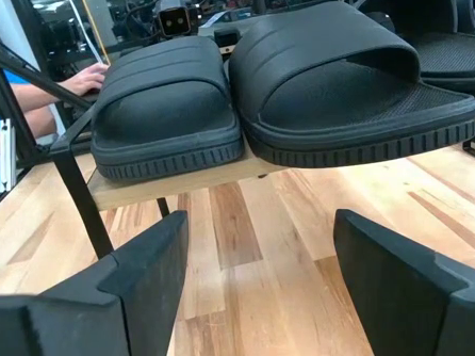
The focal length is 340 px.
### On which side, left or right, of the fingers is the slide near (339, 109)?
right

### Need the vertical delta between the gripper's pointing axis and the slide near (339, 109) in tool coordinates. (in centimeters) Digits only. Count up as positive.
+1.6

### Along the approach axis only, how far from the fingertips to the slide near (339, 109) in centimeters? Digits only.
9.9

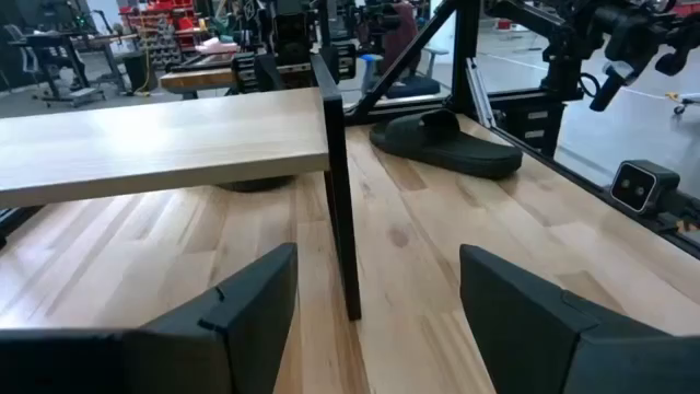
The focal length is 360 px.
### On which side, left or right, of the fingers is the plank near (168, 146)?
left

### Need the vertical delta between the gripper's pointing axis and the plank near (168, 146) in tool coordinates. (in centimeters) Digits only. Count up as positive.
+0.6

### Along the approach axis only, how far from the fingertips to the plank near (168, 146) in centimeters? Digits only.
15.1

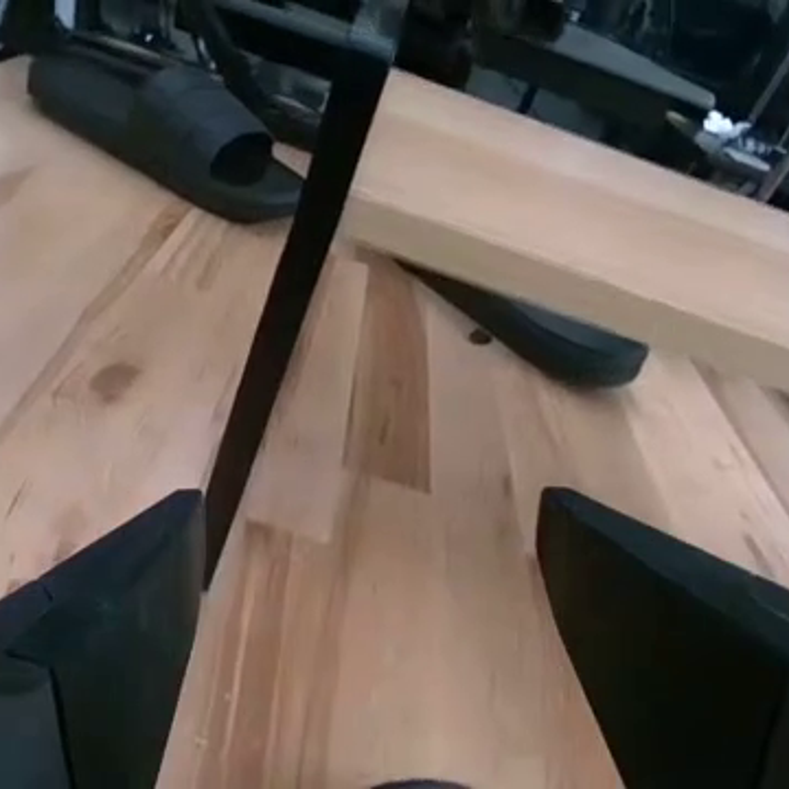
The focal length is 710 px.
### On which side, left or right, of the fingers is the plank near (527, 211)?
right

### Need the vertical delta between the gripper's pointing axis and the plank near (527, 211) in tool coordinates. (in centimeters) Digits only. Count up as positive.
+3.4

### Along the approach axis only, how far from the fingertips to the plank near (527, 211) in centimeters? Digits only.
10.8

